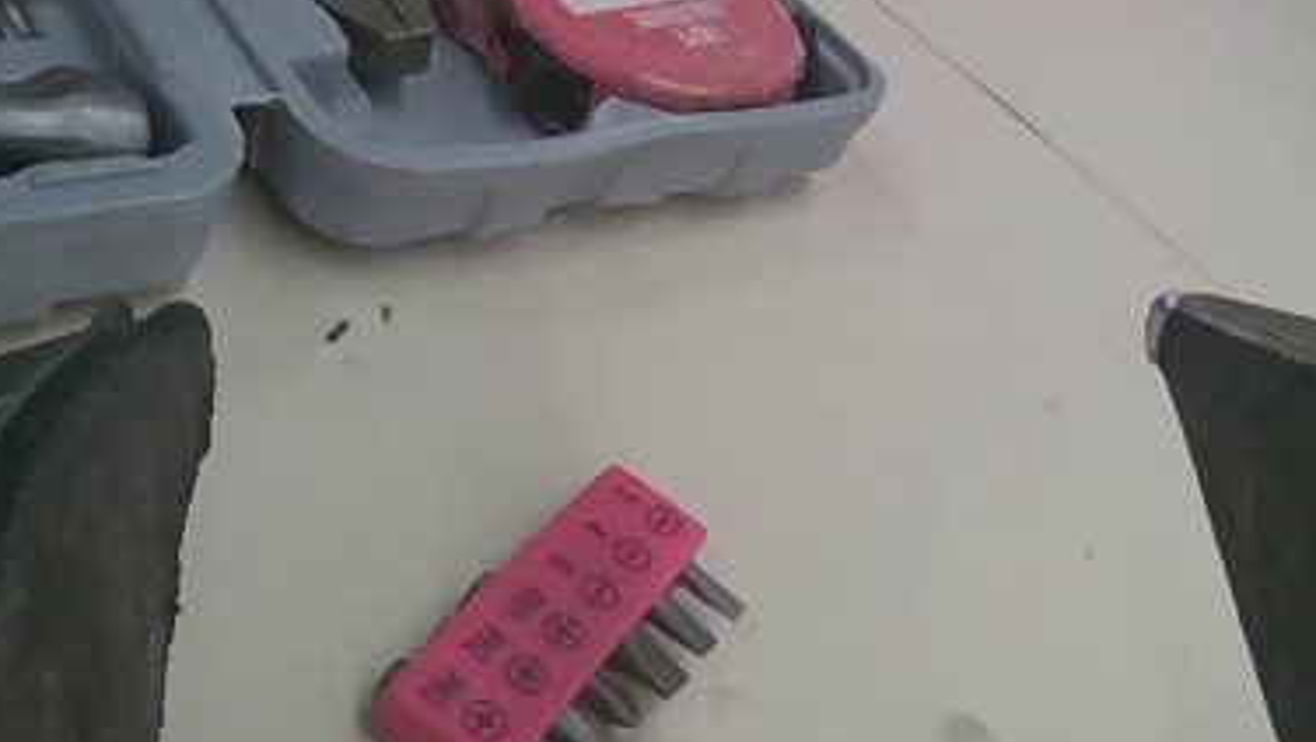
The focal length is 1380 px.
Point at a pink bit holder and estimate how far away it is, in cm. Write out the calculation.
Pixel: (544, 645)
Edges: (477, 582), (643, 727)
Apparent size = sqrt((643 - 477)^2 + (727 - 582)^2) = 220 px
Real size ≈ 2.4 cm
Depth = focal length * real size / apparent size = 1380 * 2.4 / 220 = 15.1 cm
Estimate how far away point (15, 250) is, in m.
0.159
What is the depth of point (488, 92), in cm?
22.9
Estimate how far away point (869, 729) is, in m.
0.163
